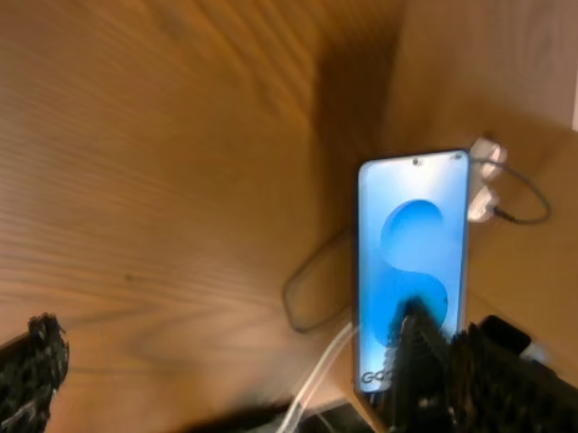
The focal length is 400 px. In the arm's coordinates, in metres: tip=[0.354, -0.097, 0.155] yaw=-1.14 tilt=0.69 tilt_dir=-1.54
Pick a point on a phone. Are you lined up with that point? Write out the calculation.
Phone: at (414, 187)
Where the gripper would land if it went straight down: (56, 109)
Offset right in the picture ~ 0.155 m
Offset up in the picture ~ -0.050 m
Picture right, in the arm's axes = (cos(yaw), sin(yaw)) = (cos(-1.14), sin(-1.14)) = (0.418, -0.909)
Picture up, in the arm's axes = (-sin(yaw), cos(yaw)) = (0.909, 0.418)
Move = offset right * picture right + offset up * picture up = 0.155 * (0.418, -0.909) + (-0.050) * (0.909, 0.418) = (0.019, -0.162) m
Goal = tip + move = (0.354, -0.097) + (0.019, -0.162) = (0.373, -0.259) m
Length of the move = sqrt(0.019**2 + (-0.162)**2) = 0.163 m
Lined up (within 0.02 m)? 0.163 >= 0.02, so no
